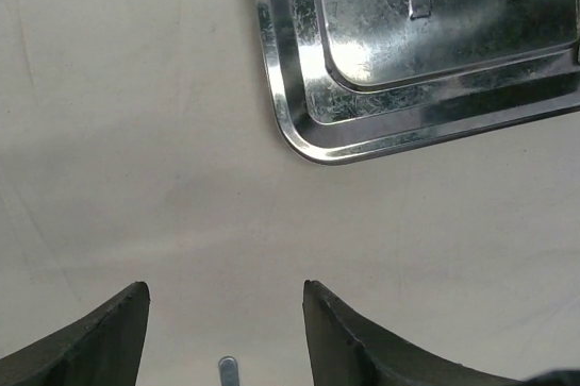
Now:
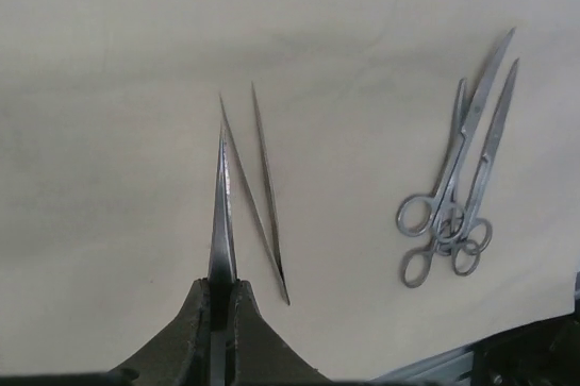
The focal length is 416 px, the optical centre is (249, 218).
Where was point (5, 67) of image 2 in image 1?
hidden
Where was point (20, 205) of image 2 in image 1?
out of view
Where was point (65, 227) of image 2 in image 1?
out of view
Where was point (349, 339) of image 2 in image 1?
out of view
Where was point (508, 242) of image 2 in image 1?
out of view
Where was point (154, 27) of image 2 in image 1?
[424, 278]
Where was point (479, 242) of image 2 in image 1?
out of view
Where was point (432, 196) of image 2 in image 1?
out of view
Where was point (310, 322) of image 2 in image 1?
out of view
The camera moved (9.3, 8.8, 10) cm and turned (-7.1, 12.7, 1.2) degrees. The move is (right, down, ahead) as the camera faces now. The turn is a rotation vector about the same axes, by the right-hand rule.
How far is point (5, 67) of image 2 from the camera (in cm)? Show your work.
Match in image 1: hidden, so can't triangulate
Depth by eye: about 17.0 cm
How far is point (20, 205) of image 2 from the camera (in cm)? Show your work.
Match in image 1: out of view, so can't triangulate
Depth by eye: about 18.9 cm
